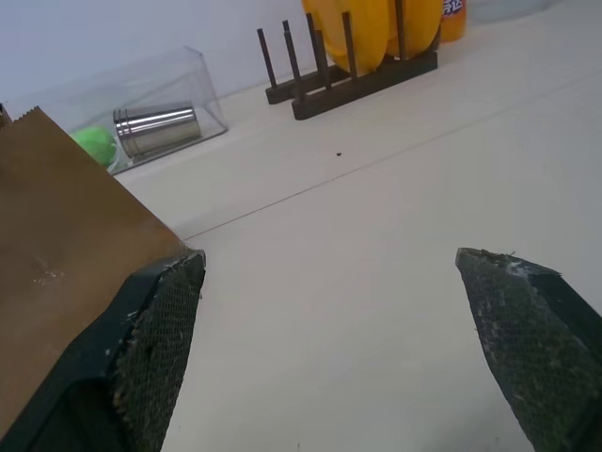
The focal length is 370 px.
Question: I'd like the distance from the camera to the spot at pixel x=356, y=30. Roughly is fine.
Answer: about 17 inches

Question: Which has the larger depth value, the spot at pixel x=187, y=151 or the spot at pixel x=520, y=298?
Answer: the spot at pixel x=187, y=151

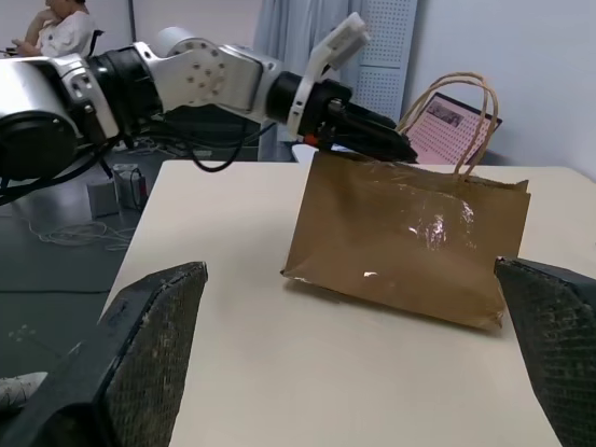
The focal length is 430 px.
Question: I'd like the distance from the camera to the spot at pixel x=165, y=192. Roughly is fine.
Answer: about 22 inches

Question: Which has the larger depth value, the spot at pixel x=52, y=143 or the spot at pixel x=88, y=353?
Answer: the spot at pixel x=52, y=143

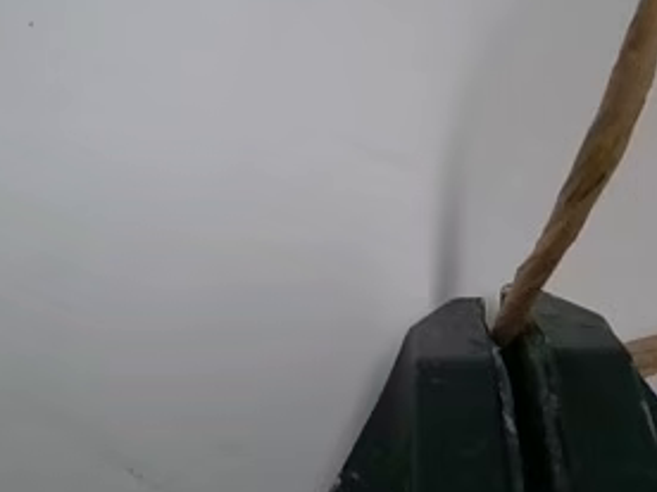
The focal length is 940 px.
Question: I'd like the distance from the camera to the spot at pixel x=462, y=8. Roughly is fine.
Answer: about 4 inches

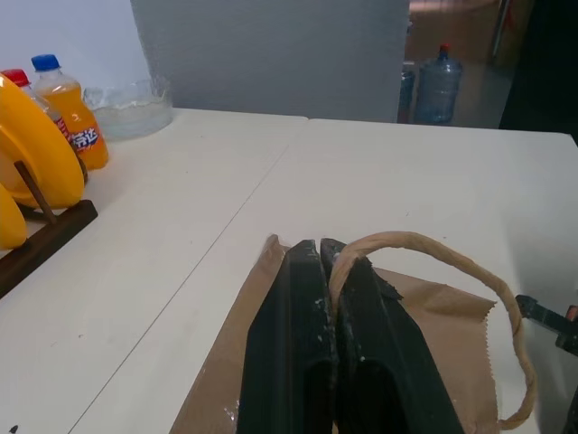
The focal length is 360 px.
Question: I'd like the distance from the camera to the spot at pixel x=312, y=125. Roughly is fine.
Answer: about 24 inches

